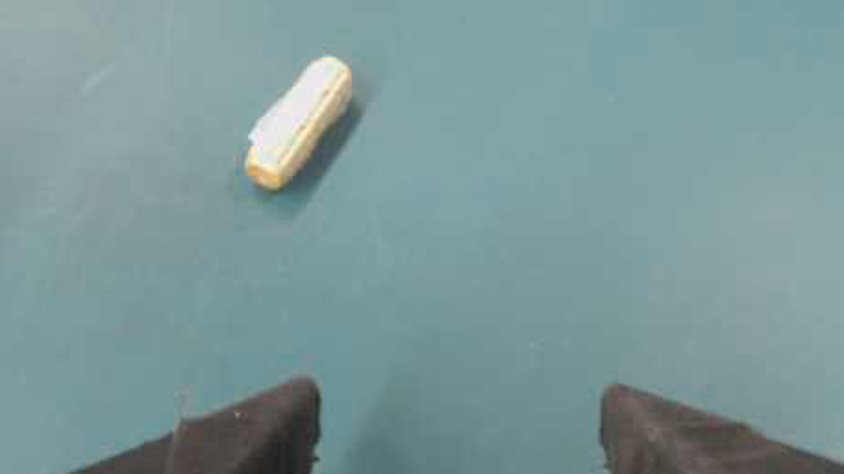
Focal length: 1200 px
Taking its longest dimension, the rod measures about 25 mm.
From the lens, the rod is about 189 mm away.
